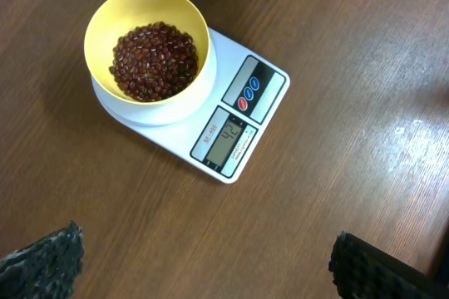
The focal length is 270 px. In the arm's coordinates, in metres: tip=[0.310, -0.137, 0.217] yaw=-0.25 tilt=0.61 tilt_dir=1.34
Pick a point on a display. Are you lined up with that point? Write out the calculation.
Display: pixel (229, 136)
Where the gripper would land, going straight down: (212, 207)
Gap right in the picture ≈ 0.018 m
Gap up in the picture ≈ 0.082 m
Picture right, in the arm's axes = (cos(yaw), sin(yaw)) = (cos(-0.25), sin(-0.25)) = (0.969, -0.247)
Picture up, in the arm's axes = (-sin(yaw), cos(yaw)) = (0.247, 0.969)
Move = gap right × picture right + gap up × picture up = 0.018 × (0.969, -0.247) + 0.082 × (0.247, 0.969) = (0.038, 0.075) m
Goal = tip + move = (0.310, -0.137) + (0.038, 0.075) = (0.348, -0.062) m
Length of the move = √(0.038² + 0.075²) = 0.084 m
Lined up (within 0.02 m)? 0.084 ≥ 0.02, so no
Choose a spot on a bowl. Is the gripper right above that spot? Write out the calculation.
Bowl: pixel (121, 15)
Where the gripper would land, going straight down: (212, 207)
Gap right in the picture ≈ -0.096 m
Gap up in the picture ≈ 0.201 m
Picture right, in the arm's axes = (cos(yaw), sin(yaw)) = (cos(-0.25), sin(-0.25)) = (0.969, -0.247)
Picture up, in the arm's axes = (-sin(yaw), cos(yaw)) = (0.247, 0.969)
Move = gap right × picture right + gap up × picture up = -0.096 × (0.969, -0.247) + 0.201 × (0.247, 0.969) = (-0.043, 0.218) m
Goal = tip + move = (0.310, -0.137) + (-0.043, 0.218) = (0.267, 0.081) m
Length of the move = √((-0.043)² + 0.218²) = 0.222 m
Lined up (within 0.02 m)? 0.222 ≥ 0.02, so no
